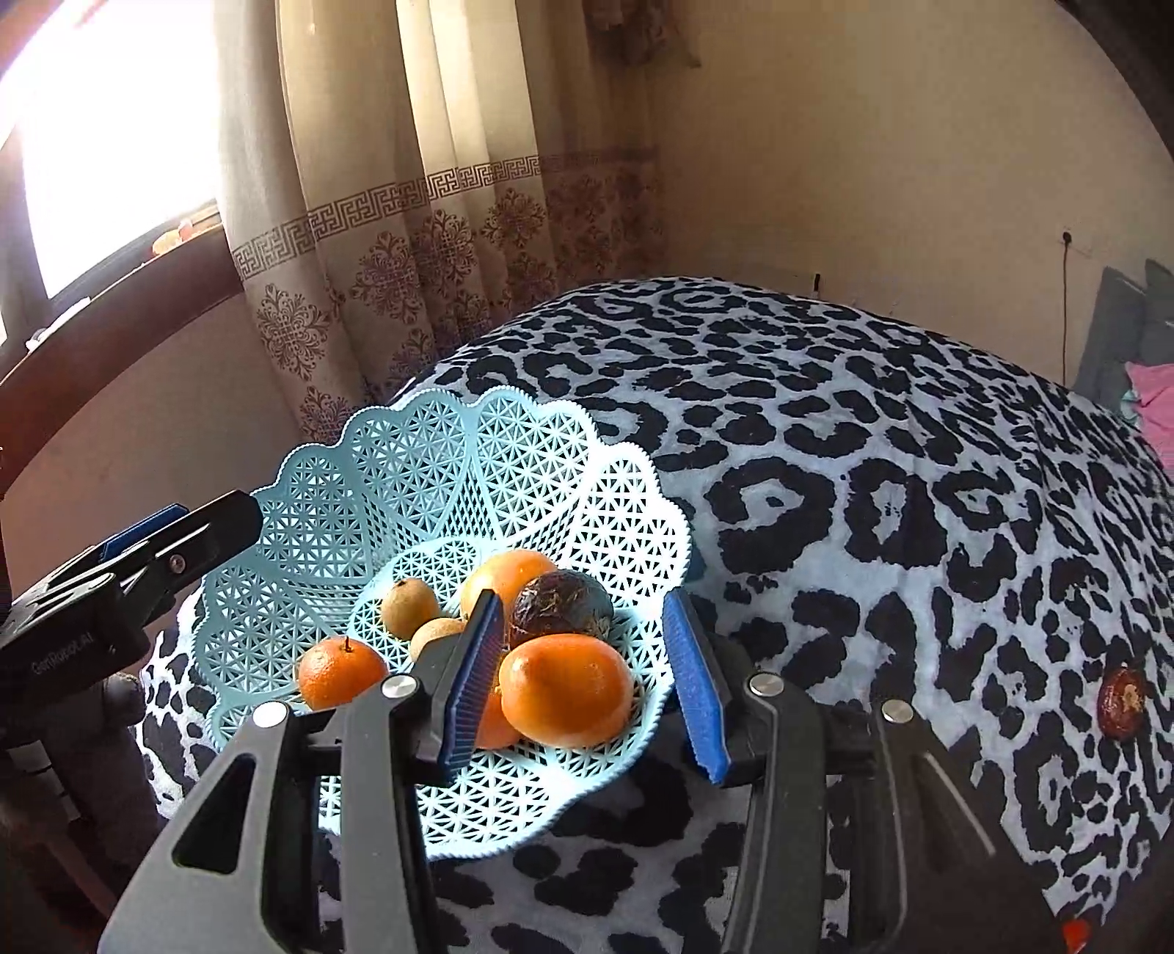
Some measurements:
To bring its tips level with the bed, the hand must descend 63 millimeters.
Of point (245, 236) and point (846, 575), point (245, 236) is higher.
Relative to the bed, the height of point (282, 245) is 140 millimeters.
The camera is 180 millimeters above the bed.
